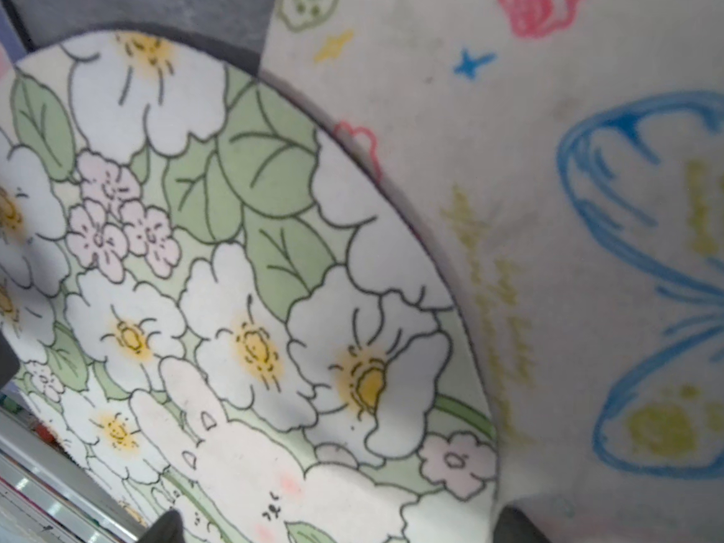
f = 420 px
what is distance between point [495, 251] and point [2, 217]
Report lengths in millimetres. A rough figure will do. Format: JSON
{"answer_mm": 140}

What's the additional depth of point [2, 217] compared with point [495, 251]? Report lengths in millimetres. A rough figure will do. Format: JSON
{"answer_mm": 46}

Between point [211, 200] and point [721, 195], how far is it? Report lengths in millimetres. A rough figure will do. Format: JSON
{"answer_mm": 87}

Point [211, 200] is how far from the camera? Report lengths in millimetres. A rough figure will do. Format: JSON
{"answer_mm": 91}

